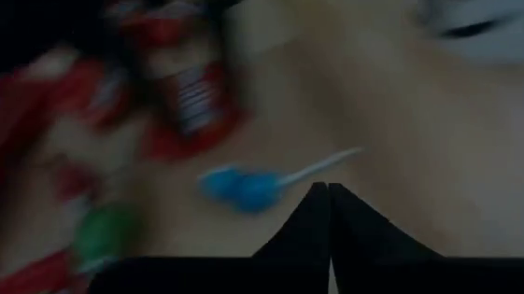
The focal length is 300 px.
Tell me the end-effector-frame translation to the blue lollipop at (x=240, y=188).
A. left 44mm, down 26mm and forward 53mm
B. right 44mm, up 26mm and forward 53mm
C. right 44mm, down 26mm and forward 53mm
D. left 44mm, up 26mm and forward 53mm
A
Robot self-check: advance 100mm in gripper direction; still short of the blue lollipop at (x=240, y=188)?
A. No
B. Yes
A
